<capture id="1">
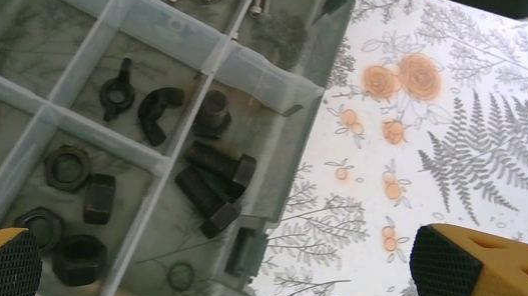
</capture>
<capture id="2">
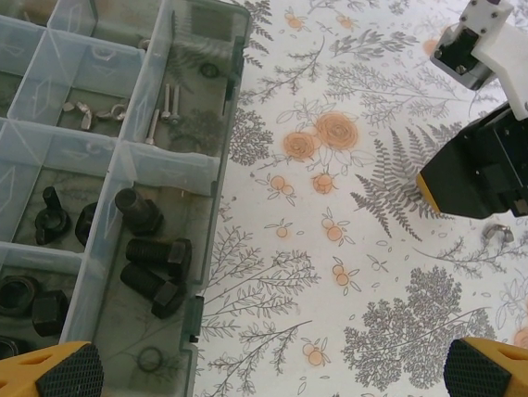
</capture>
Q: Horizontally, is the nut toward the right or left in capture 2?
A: Left
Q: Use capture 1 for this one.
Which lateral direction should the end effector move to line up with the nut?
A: Left
